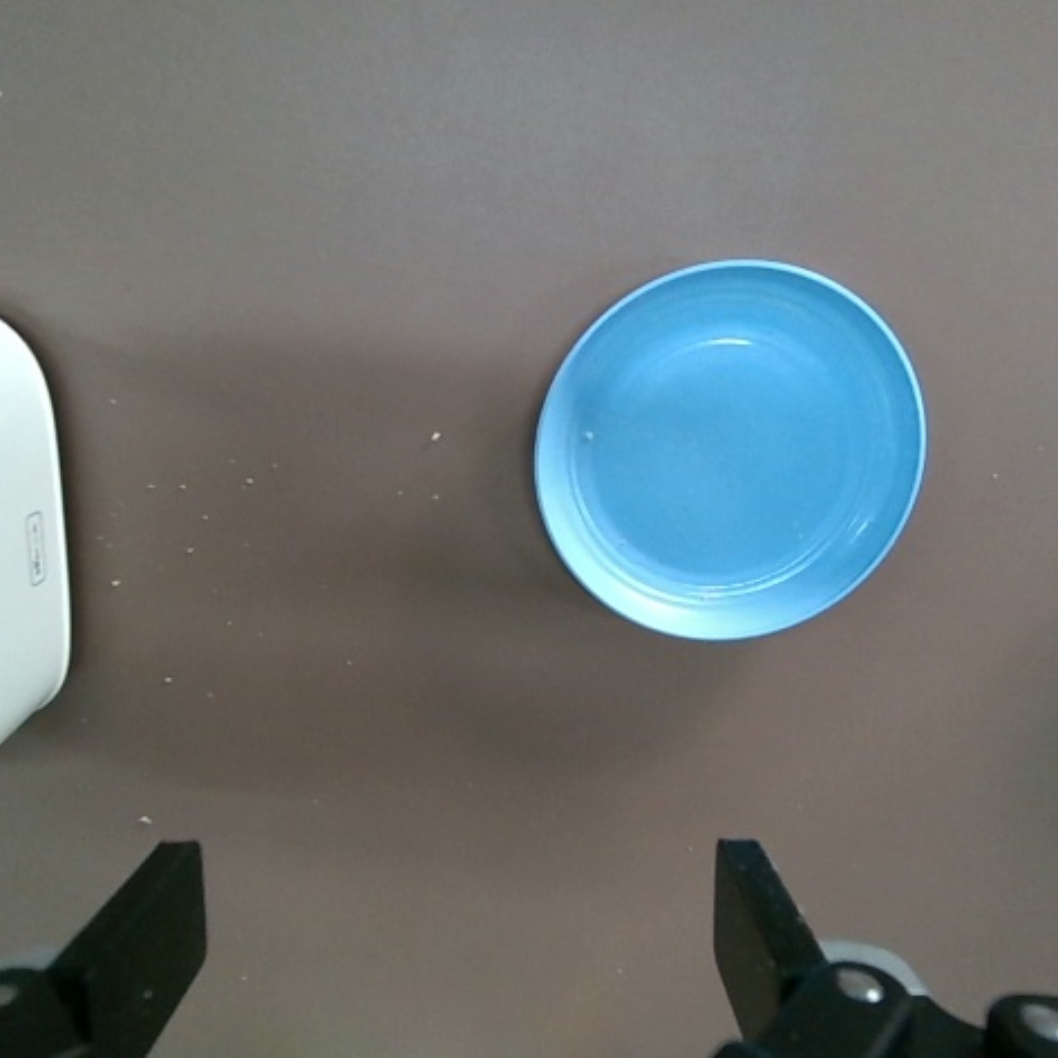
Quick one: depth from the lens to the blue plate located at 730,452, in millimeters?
About 457 millimeters

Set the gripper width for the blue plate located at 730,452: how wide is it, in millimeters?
About 197 millimeters

